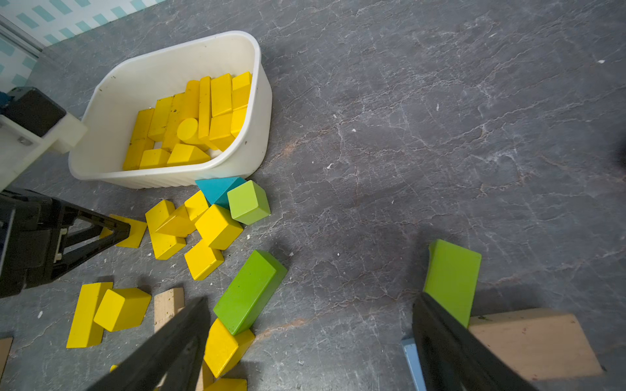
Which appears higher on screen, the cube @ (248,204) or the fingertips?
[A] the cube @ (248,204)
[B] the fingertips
A
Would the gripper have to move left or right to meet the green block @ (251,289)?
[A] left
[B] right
A
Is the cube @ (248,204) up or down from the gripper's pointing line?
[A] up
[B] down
B
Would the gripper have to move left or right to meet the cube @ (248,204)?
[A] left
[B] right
A
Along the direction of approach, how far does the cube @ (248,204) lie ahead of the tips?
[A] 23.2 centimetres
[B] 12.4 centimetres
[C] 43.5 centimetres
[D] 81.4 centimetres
B
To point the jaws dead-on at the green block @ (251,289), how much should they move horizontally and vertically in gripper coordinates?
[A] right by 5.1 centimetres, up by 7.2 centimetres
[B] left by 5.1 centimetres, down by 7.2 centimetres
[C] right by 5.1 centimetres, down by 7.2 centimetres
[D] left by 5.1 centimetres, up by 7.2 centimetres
B
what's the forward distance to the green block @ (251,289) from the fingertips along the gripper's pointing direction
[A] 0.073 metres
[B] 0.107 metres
A
